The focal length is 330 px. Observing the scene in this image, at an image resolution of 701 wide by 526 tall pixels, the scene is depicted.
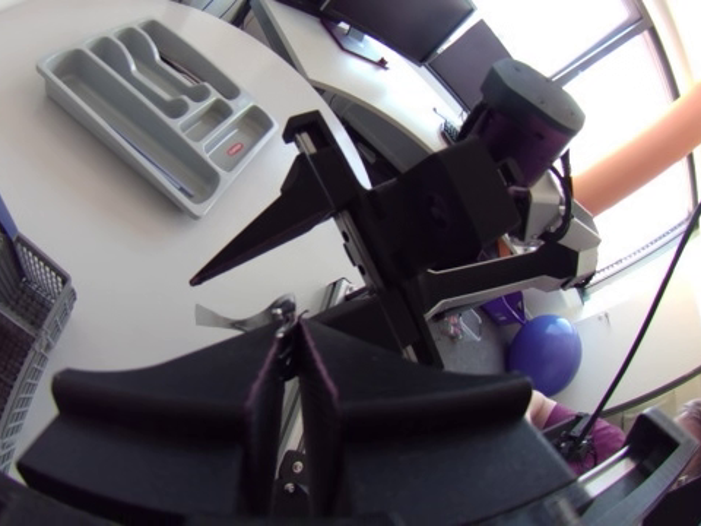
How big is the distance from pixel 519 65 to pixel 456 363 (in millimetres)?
2165

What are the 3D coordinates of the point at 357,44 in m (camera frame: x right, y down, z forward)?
(0.065, -0.918, 1.191)

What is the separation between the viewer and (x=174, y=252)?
0.38 meters

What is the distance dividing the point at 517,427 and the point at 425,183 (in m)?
0.11

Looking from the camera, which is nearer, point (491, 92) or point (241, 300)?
point (491, 92)

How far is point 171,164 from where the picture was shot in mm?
417

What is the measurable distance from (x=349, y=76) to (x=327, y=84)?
0.613ft

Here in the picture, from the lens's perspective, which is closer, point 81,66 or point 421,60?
point 81,66

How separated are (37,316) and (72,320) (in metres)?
0.04

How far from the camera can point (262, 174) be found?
21.25 inches

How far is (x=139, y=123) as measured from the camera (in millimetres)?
384

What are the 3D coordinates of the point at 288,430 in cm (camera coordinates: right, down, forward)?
(-7.0, 21.2, 37.5)

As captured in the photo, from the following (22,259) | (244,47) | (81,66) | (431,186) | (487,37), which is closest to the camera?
(431,186)

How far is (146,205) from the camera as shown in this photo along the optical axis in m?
0.37

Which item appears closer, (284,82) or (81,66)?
(81,66)

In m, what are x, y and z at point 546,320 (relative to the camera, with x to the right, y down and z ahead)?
(1.765, 0.529, 2.550)

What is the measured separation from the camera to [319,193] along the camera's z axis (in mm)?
151

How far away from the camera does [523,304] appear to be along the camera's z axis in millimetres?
2947

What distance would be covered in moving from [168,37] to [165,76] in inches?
3.98

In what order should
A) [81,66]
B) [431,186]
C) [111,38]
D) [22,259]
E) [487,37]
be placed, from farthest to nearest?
[487,37], [111,38], [81,66], [22,259], [431,186]

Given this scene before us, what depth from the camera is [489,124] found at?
5.90 inches

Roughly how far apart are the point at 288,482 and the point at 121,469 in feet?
1.24

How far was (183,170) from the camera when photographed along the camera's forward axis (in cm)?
42.8
